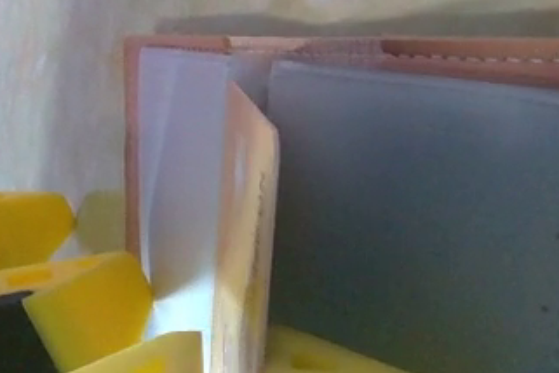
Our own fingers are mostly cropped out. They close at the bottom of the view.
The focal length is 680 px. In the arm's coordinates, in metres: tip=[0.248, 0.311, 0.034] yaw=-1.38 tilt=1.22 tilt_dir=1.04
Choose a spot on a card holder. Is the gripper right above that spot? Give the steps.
Card holder: pixel (507, 225)
Going straight down, the gripper lands at: (347, 349)
Offset right in the image ≈ 0.032 m
Offset up in the image ≈ 0.017 m
Image right, in the arm's axes = (cos(yaw), sin(yaw)) = (cos(-1.38), sin(-1.38)) = (0.190, -0.982)
Image up, in the arm's axes = (-sin(yaw), cos(yaw)) = (0.982, 0.190)
Move = offset right × image right + offset up × image up = 0.032 × (0.190, -0.982) + 0.017 × (0.982, 0.190) = (0.023, -0.028) m
Target = tip + move = (0.248, 0.311) + (0.023, -0.028) = (0.271, 0.283) m
Distance to move = √(0.023² + (-0.028)²) = 0.036 m
Lined up (within 0.02 m)? 0.036 ≥ 0.02, so no
